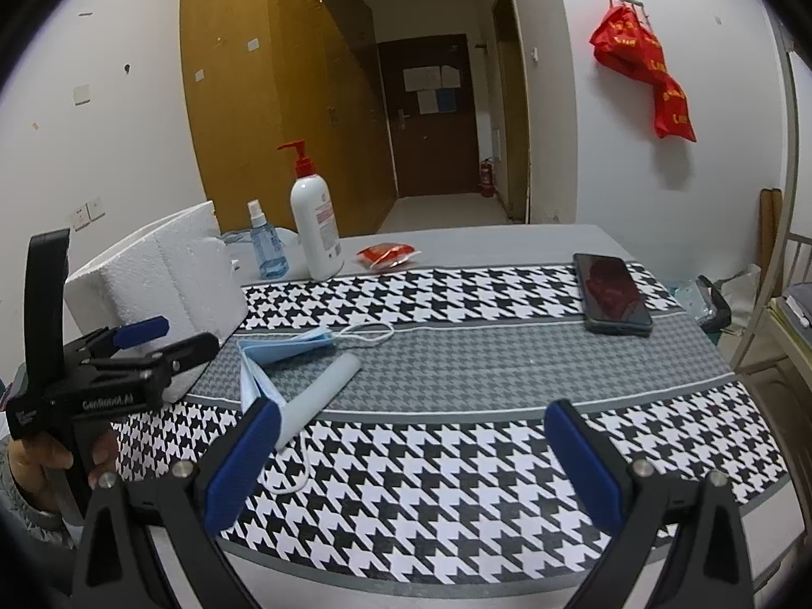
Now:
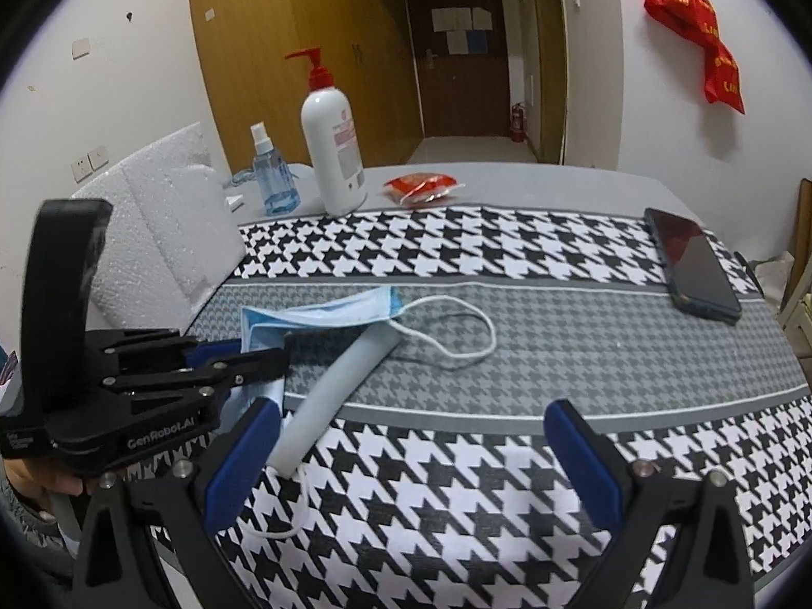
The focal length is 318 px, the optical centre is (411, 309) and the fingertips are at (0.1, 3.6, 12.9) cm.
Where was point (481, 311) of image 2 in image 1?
[427, 347]
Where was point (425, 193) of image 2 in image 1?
[389, 260]
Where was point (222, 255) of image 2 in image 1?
[230, 311]
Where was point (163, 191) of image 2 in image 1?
[186, 258]
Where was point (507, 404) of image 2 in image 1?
[443, 405]
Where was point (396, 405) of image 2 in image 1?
[367, 409]
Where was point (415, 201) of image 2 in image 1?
[381, 267]
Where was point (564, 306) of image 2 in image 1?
[490, 339]
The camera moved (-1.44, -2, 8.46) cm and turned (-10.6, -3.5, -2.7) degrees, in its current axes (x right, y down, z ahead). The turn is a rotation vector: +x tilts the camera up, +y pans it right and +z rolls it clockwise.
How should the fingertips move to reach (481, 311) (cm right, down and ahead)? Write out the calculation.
Same point in image 1: (427, 347)
Lens distortion: small
Without the rotation = (427, 347) rotated by (10.6, 3.5, 2.7) degrees = (446, 289)
Parallax in x = 446 − 481 = -35 px
Pixels from centre = 446 − 411 = 35 px
Depth = (focal length × move right − pixels from centre × move ahead) ÷ parallax = (318 × (-1.44) − 35 × 8.46) ÷ (-35) = (-457.92 − 296.1) ÷ (-35) = -754.02 ÷ (-35) = 21.5 cm
Right of the camera = (x − centre x) × depth ÷ focal length = (481 − 411) × 21.5 ÷ 318 = 4.7 cm
Down from the camera = (y − centre y) × depth ÷ focal length = (311 − 309) × 21.5 ÷ 318 = 0.1 cm
From the fingertips = (right, down, depth) − fingertips = (4.7, 0.1, 21.5) − (0.1, 3.6, 12.9) = (4.6, -3.5, 8.6) cm
Between the fingers? no
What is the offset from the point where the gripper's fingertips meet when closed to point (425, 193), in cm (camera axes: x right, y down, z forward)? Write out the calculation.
Same point in image 1: (389, 260)
Lens distortion: too large to triangulate
Estimated depth ≈ 32.4 cm
Right of the camera ≈ 1.5 cm
Down from the camera ≈ -12.4 cm
From the fingertips = (right, down, depth) − fingertips = (1.5, -12.4, 32.4) − (0.1, 3.6, 12.9) = (1.4, -16.0, 19.5) cm
Between the fingers? no
